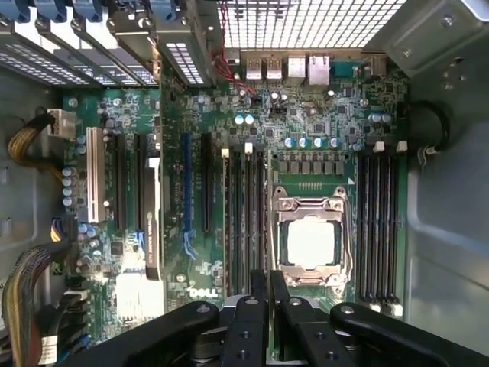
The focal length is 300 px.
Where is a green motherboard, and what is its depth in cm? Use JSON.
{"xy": [225, 156], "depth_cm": 25.7}
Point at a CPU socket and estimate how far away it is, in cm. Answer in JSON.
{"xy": [313, 248], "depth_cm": 27.5}
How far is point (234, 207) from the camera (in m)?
0.278
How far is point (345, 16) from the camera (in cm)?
18.7
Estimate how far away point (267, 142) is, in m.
0.279
